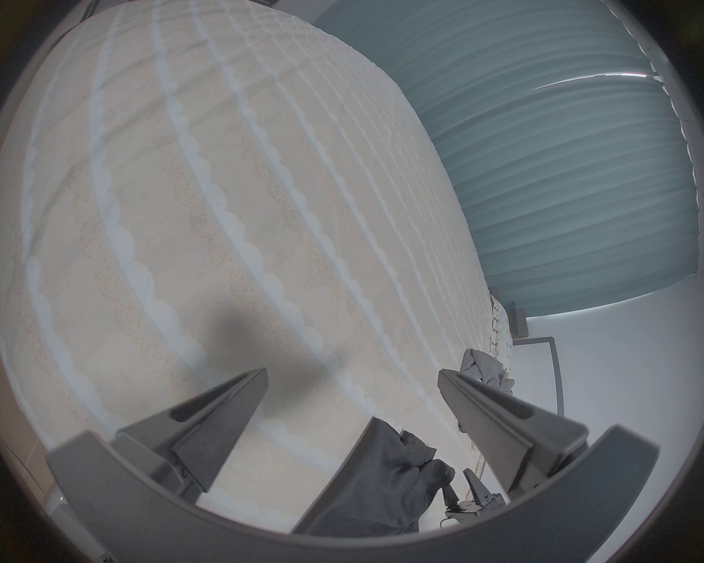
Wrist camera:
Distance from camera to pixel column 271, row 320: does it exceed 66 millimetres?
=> yes
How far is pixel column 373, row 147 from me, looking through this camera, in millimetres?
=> 320 millimetres
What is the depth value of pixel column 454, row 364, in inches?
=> 16.4 inches
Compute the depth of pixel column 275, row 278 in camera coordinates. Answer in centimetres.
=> 15.3 centimetres
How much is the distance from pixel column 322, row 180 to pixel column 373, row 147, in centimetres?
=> 19.5 centimetres
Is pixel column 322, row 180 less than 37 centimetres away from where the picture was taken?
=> yes
